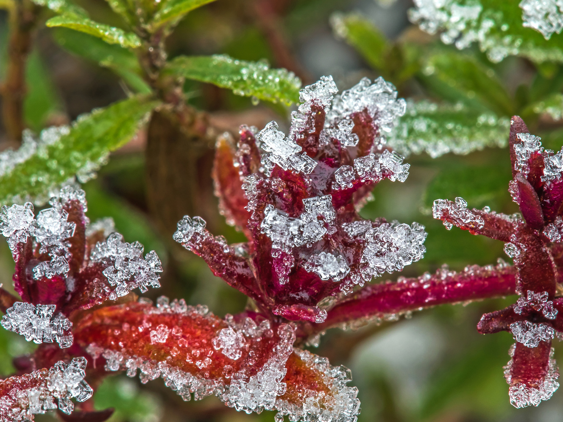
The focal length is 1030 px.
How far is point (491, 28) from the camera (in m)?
0.081
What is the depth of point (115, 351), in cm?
6.8
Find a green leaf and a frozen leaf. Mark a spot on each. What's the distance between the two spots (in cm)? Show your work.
Green leaf: at (53, 159), depth ~ 7.9 cm
Frozen leaf: at (221, 361), depth ~ 6.7 cm
Gap in the image plane ~ 2.0 cm
Depth gap = 7.9 - 6.7 = 1.2 cm
Straight-line distance = sqrt(gap in the image plane**2 + depth gap**2) = sqrt(2.0**2 + 1.2**2) = 2.3 cm
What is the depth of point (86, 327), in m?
0.069
